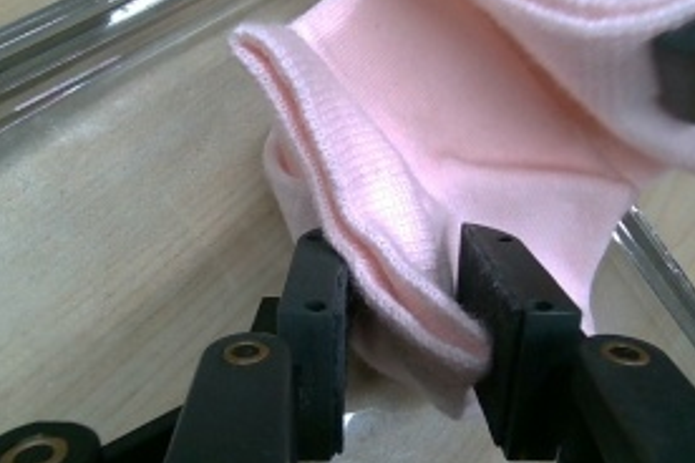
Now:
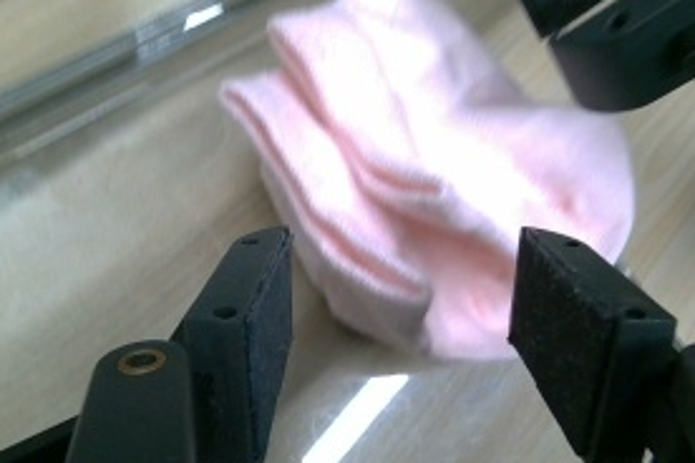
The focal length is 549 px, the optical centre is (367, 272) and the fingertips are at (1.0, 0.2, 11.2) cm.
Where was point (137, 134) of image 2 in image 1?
[100, 121]
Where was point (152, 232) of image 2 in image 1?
[122, 247]
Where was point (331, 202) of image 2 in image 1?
[365, 210]
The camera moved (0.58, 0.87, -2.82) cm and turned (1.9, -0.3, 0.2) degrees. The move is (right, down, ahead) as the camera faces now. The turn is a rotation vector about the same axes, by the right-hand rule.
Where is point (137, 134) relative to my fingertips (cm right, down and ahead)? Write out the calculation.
Match in image 1: (100, 121)
Lens distortion: small
Without the rotation = (100, 121) rotated by (-1.9, 0.3, -0.2) degrees = (105, 142)
Disparity in x = 105 - 137 = -32 px
Pixels from centre = 105 - 367 = -262 px
Depth = (focal length * move right - pixels from centre * move ahead) / disparity = (549 * 0.58 - (-262) * (-2.82)) / (-32) = (318.42 - 738.84) / (-32) = -420.42 / (-32) = 13.1 cm
Right of the camera = (x - centre x) * depth / focal length = (137 - 367) * 13.1 / 549 = -5.5 cm
Down from the camera = (y - centre y) * depth / focal length = (134 - 272) * 13.1 / 549 = -3.3 cm
Offset = (right, down, depth) - fingertips = (-5.5, -3.3, 13.1) - (1.0, 0.2, 11.2) = (-6.5, -3.5, 1.9) cm
Between the fingers? no
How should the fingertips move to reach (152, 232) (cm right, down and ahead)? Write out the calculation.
Match in image 1: (122, 247)
Lens distortion: small
Without the rotation = (122, 247) rotated by (-1.9, 0.3, -0.2) degrees = (126, 266)
Disparity in y = 266 - 232 = 34 px
Pixels from centre = 266 - 272 = -6 px
Depth = (focal length * move down - pixels from centre * move ahead) / disparity = (549 * 0.87 - (-6) * (-2.82)) / 34 = (477.63 - 16.92) / 34 = 460.71 / 34 = 13.6 cm
Right of the camera = (x - centre x) * depth / focal length = (152 - 367) * 13.6 / 549 = -5.3 cm
Down from the camera = (y - centre y) * depth / focal length = (232 - 272) * 13.6 / 549 = -1.0 cm
Offset = (right, down, depth) - fingertips = (-5.3, -1.0, 13.6) - (1.0, 0.2, 11.2) = (-6.3, -1.2, 2.4) cm
Between the fingers? no
